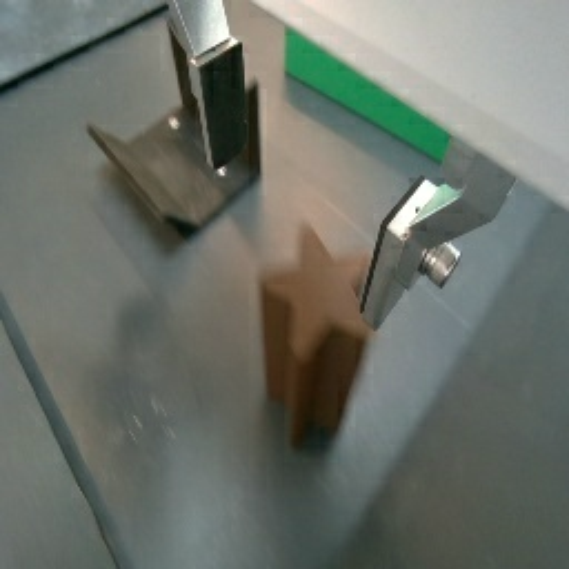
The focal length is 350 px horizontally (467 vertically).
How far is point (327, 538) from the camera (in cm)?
20.1
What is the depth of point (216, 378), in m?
0.245
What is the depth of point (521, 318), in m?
0.231
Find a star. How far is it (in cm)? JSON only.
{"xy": [316, 334], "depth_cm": 14.6}
